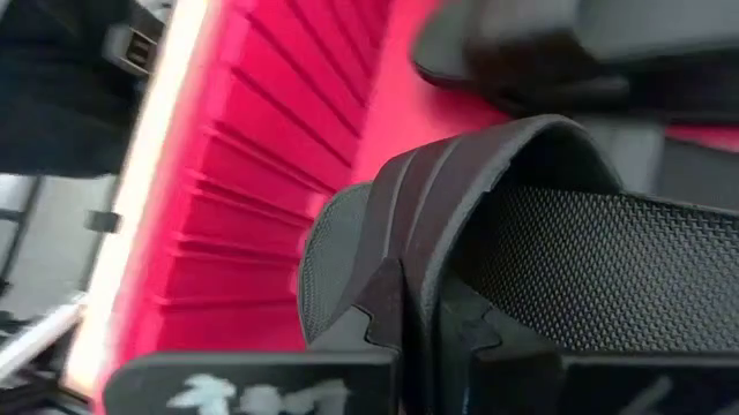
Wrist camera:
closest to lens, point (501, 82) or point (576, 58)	Point (576, 58).
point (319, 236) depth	18.3 cm.
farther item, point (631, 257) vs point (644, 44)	Point (644, 44).
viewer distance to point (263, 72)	21.3 cm.
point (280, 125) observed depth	23.5 cm.
